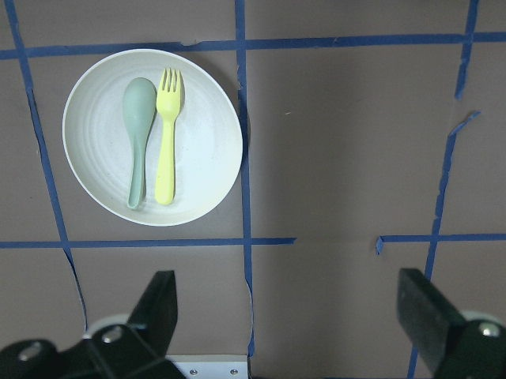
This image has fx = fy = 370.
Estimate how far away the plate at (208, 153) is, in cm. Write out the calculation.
Actual size: about 19.9 cm
Edge pixels: (86, 71), (218, 203)
Size in the image = sqrt((218 - 86)^2 + (203 - 71)^2) = 187 px
Distance from the camera = focal length * actual size / size in the image = 370 * 19.9 / 187 = 39.4 cm
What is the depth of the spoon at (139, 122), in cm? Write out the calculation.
Actual size: about 14.4 cm
Edge pixels: (139, 77), (139, 203)
Size in the image = 203 - 77 = 126 px
Distance from the camera = focal length * actual size / size in the image = 370 * 14.4 / 126 = 42.3 cm
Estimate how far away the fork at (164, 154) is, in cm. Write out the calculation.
Actual size: about 15.5 cm
Edge pixels: (161, 203), (170, 69)
Size in the image = sqrt((170 - 161)^2 + (203 - 69)^2) = 134 px
Distance from the camera = focal length * actual size / size in the image = 370 * 15.5 / 134 = 42.8 cm
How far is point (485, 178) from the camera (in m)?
0.440
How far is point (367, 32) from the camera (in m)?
0.386
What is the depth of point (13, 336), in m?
0.541
